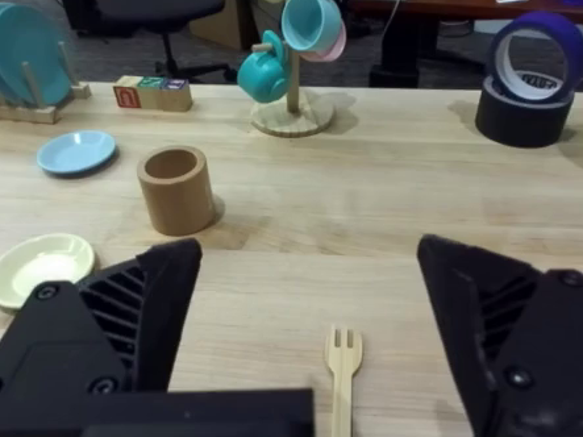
### How far off is the spot at pixel <230, 48> from whoever took this picture? Report lengths in cm. Reply in plain English.
That's 300 centimetres.

### So how far away from us is the spot at pixel <445, 9> in this picture? Report lengths in cm. Reply in plain English.
Estimated at 121 centimetres.

### Taking 19 centimetres as the threshold, is the spot at pixel <15, 250> beyond it from the camera? Return a boolean.
True

### How far does the spot at pixel <150, 42> lie from the point of view of this shot? Report lengths in cm. Reply in plain English.
Its depth is about 311 centimetres.

### How far away from the viewer does the spot at pixel <481, 229> sit? Report lengths in cm. Reply in plain English.
Its depth is about 42 centimetres.

### What is the distance between the camera and the spot at pixel <537, 77>? Report lengths in cm. Reply in plain English.
About 53 centimetres from the camera.

